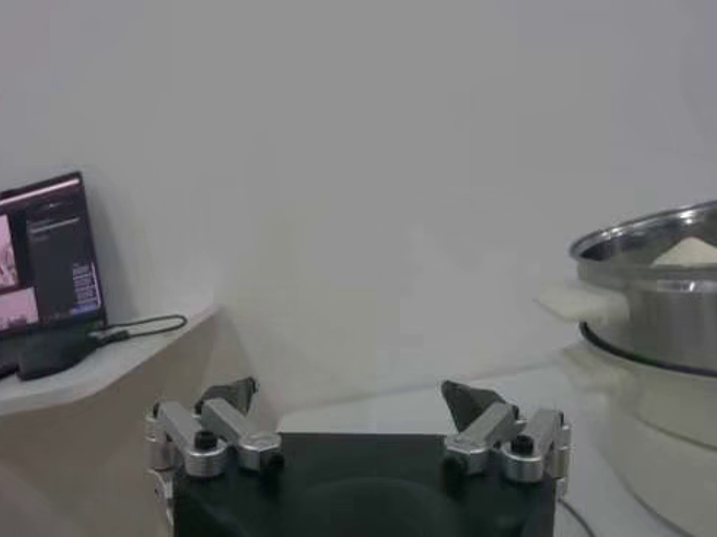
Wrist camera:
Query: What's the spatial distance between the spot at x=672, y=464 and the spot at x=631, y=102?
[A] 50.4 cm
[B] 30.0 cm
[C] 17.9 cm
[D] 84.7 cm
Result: [A]
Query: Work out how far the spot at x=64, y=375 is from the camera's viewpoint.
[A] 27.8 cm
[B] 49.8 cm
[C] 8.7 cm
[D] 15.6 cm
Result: [B]
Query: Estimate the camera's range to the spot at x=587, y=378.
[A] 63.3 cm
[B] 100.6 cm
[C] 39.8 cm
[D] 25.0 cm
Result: [C]
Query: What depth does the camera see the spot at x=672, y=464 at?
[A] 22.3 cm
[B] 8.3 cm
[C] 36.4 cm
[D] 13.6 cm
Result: [C]
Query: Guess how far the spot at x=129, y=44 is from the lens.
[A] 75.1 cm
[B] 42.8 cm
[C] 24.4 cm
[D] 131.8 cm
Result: [A]
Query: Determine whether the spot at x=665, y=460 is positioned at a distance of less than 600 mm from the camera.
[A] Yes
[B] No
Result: [A]
